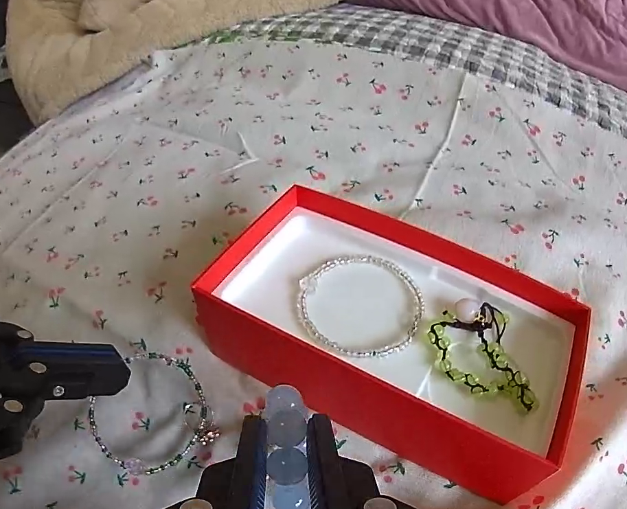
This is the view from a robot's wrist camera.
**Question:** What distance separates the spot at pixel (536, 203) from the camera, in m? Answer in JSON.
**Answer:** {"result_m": 0.305}

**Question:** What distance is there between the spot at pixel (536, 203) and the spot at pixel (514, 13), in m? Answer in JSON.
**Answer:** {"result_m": 0.388}

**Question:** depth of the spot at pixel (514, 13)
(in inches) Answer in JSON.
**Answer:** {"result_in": 19.6}

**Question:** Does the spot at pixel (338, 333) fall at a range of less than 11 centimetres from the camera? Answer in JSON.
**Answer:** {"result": false}

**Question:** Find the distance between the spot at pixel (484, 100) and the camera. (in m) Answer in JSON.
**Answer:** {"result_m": 0.371}

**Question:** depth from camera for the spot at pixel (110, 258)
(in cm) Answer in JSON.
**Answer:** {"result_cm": 27.9}

